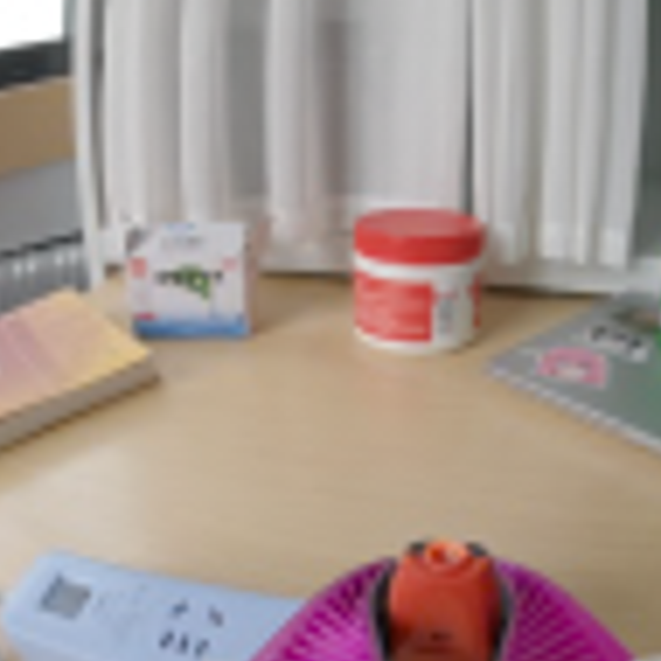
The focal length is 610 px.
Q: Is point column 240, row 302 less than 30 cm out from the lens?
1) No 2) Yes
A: 1
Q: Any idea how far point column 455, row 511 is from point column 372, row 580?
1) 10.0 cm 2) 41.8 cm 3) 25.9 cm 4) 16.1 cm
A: 4
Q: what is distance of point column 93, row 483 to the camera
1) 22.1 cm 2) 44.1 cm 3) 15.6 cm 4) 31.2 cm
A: 4
